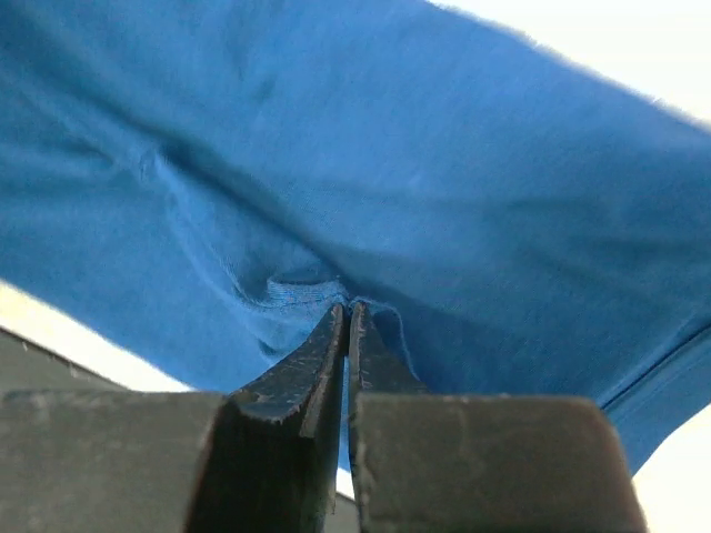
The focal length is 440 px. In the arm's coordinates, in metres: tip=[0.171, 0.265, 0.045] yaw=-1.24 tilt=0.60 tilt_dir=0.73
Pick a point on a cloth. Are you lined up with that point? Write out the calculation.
Cloth: at (226, 169)
Going straight down, the gripper lands at: (366, 292)
Offset right in the image ~ -0.056 m
Offset up in the image ~ 0.046 m
Image right, in the arm's axes = (cos(yaw), sin(yaw)) = (cos(-1.24), sin(-1.24)) = (0.325, -0.946)
Image up, in the arm's axes = (-sin(yaw), cos(yaw)) = (0.946, 0.325)
Move = offset right * image right + offset up * image up = -0.056 * (0.325, -0.946) + 0.046 * (0.946, 0.325) = (0.025, 0.068) m
Goal = tip + move = (0.171, 0.265) + (0.025, 0.068) = (0.196, 0.333) m
Distance to move = sqrt(0.025**2 + 0.068**2) = 0.072 m
Lined up (within 0.02 m)? 0.072 >= 0.02, so no
